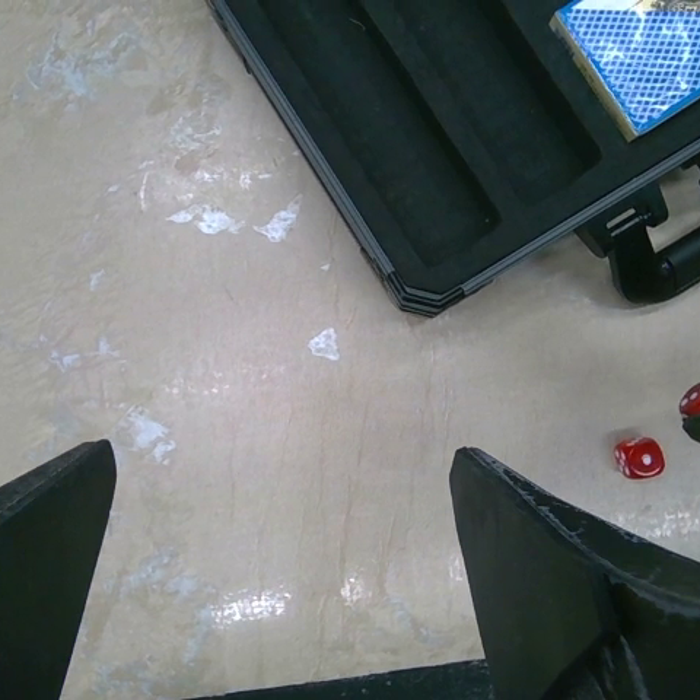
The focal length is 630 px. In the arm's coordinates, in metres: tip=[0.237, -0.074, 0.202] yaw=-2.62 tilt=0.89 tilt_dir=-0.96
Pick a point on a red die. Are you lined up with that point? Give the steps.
Red die: at (638, 452)
Spot straight below the gripper: (333, 415)
Gap right in the image ≈ 0.154 m
Gap up in the image ≈ -0.016 m
Image right, in the arm's axes = (cos(yaw), sin(yaw)) = (cos(-2.62), sin(-2.62)) = (-0.867, -0.498)
Image up, in the arm's axes = (-sin(yaw), cos(yaw)) = (0.498, -0.867)
Move = gap right * image right + gap up * image up = 0.154 * (-0.867, -0.498) + (-0.016) * (0.498, -0.867) = (-0.141, -0.063) m
Target = tip + move = (0.237, -0.074) + (-0.141, -0.063) = (0.096, -0.137) m
Length of the move = sqrt((-0.141)^2 + (-0.063)^2) = 0.154 m
Lined up (within 0.02 m)? 0.154 >= 0.02, so no
